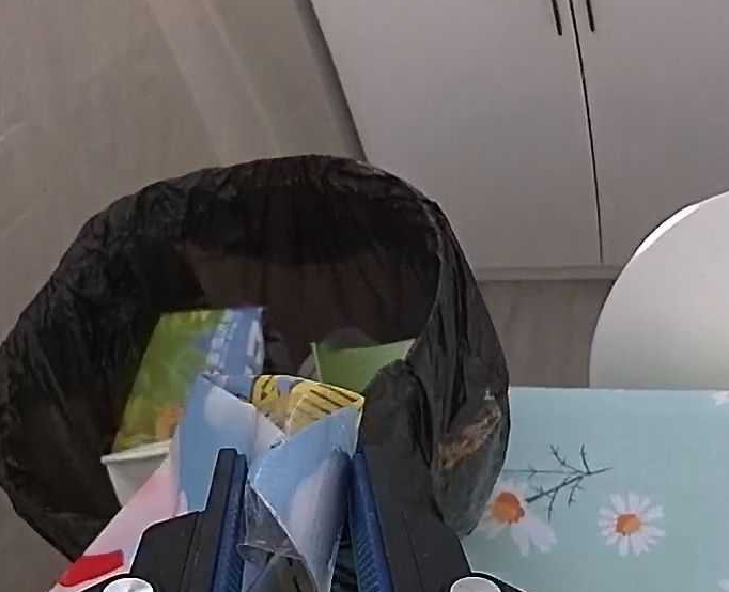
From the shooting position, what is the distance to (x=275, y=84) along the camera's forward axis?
3.550 ft

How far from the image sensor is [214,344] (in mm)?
371

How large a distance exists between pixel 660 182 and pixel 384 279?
3.651ft

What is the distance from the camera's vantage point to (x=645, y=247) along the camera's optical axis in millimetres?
446

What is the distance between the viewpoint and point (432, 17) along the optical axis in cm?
118.2

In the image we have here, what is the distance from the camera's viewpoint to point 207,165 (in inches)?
35.96

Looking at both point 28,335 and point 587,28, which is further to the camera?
point 587,28

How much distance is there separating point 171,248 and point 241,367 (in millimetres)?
90

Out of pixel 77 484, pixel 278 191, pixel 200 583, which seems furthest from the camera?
pixel 278 191

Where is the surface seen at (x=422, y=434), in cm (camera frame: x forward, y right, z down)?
(24.5, 2.3, 5.2)

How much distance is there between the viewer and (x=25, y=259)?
619mm

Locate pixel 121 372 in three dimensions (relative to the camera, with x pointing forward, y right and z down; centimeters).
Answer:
(38.5, -14.9, 4.7)

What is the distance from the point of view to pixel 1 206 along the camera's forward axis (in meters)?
0.589

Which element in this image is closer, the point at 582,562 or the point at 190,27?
the point at 582,562

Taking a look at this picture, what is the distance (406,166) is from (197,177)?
1.104 meters

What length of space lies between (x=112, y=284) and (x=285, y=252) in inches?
4.26

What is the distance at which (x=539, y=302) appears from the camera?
1.536 meters
